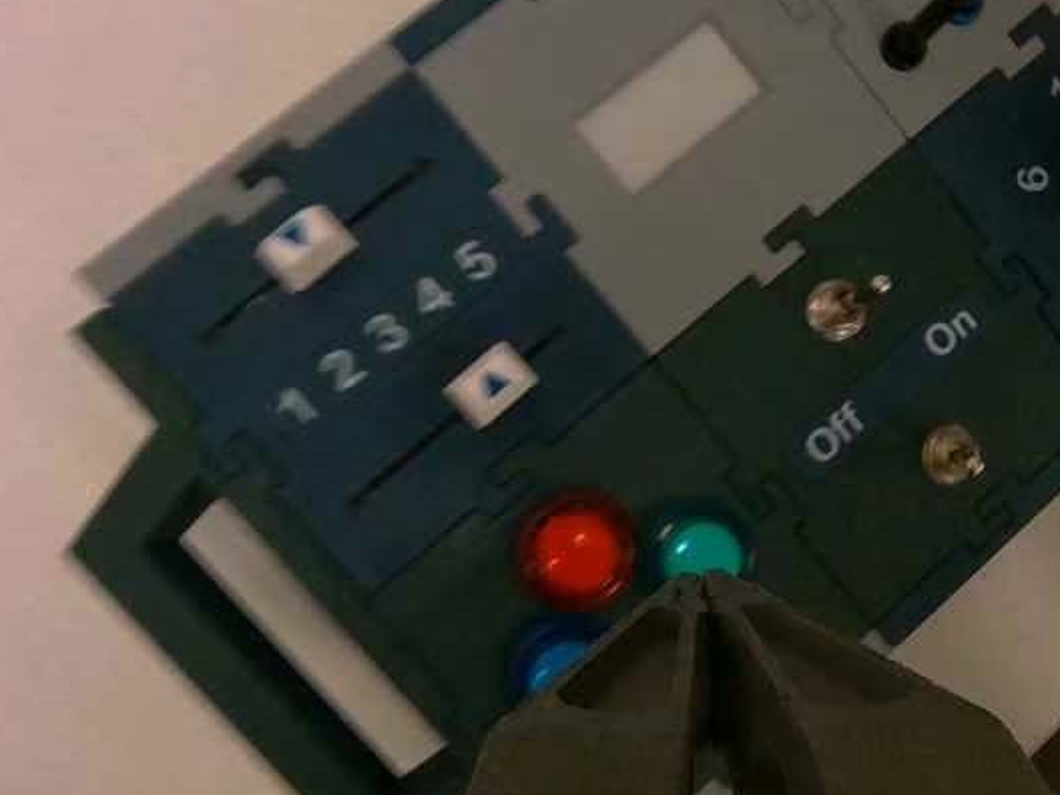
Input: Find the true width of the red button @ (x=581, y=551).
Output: roughly 2.9 centimetres
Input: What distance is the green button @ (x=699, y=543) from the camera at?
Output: roughly 23.2 centimetres
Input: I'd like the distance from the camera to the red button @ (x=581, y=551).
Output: roughly 22.6 centimetres
